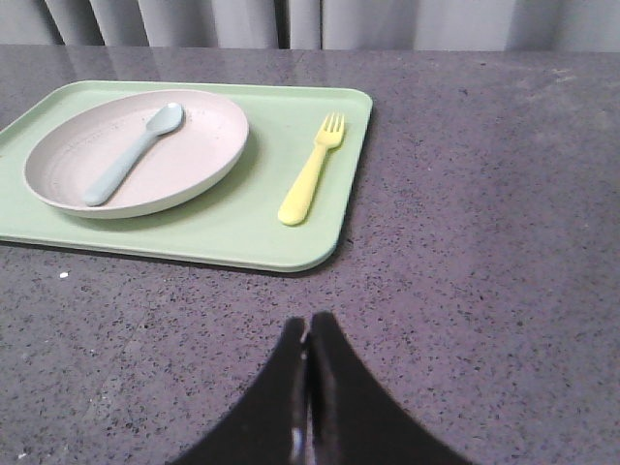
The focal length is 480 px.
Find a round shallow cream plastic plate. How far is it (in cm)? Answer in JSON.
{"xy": [190, 159], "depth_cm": 45.3}
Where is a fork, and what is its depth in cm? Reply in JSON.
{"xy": [295, 205], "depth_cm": 37.9}
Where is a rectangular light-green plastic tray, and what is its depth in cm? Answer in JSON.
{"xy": [229, 227], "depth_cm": 37.8}
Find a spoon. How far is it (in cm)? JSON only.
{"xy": [167, 120], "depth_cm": 49.5}
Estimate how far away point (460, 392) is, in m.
0.26
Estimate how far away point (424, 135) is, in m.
0.46
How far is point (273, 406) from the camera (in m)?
0.07
